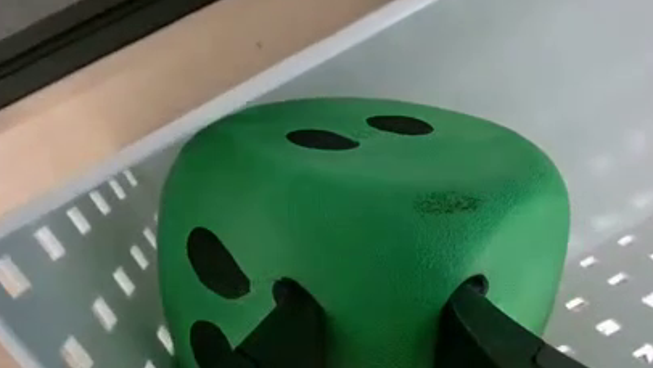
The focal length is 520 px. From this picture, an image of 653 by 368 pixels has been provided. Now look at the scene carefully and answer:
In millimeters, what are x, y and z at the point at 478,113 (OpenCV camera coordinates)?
(61, -28, 210)

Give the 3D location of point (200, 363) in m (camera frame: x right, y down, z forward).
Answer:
(-0.031, 0.044, 0.126)

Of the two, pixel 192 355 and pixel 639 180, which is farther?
pixel 639 180

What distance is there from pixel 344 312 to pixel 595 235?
0.185m

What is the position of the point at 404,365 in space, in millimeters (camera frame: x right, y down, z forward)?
(13, 31, 87)

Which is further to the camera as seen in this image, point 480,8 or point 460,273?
point 480,8

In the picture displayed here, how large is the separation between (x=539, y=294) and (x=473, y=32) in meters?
0.120

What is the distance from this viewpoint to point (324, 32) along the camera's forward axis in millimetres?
202

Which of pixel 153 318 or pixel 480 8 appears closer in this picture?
pixel 153 318

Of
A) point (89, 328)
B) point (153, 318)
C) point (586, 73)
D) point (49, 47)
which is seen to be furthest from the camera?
point (586, 73)

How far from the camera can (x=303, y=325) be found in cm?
8.2

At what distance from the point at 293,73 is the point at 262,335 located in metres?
0.041

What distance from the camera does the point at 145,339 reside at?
130 millimetres

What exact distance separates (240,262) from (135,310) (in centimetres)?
4.6

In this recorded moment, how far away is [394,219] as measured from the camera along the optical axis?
8.7cm

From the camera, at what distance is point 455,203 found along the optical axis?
89 millimetres

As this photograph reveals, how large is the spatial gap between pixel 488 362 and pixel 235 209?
57 mm

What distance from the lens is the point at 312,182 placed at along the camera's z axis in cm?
9.5

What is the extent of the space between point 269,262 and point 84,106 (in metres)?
0.133

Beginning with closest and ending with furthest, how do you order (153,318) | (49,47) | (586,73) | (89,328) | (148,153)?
1. (148,153)
2. (89,328)
3. (153,318)
4. (49,47)
5. (586,73)

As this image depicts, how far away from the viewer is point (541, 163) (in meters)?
0.109

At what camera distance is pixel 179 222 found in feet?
0.400

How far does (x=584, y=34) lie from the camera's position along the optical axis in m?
0.209
